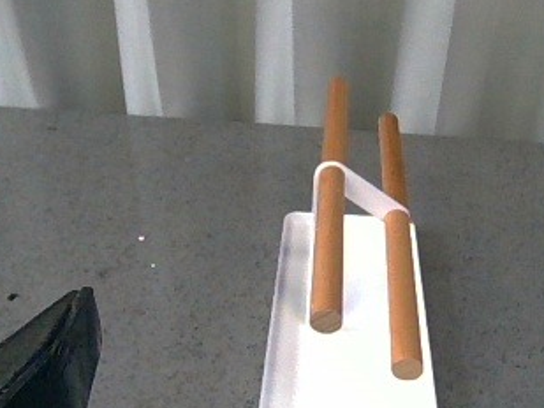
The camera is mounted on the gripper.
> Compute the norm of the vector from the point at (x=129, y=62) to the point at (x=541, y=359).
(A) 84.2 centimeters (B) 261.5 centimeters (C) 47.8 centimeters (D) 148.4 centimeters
C
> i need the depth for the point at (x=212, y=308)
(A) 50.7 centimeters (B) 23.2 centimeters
A
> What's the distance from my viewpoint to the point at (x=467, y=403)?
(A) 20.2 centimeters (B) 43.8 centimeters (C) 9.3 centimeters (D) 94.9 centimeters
B
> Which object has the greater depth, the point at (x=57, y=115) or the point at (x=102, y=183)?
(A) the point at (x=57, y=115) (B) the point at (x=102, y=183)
A
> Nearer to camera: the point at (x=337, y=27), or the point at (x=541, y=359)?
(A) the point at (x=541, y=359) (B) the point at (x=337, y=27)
A
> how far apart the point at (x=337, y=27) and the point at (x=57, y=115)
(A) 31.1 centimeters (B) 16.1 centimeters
A
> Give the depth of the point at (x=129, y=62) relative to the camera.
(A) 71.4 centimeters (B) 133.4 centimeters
A
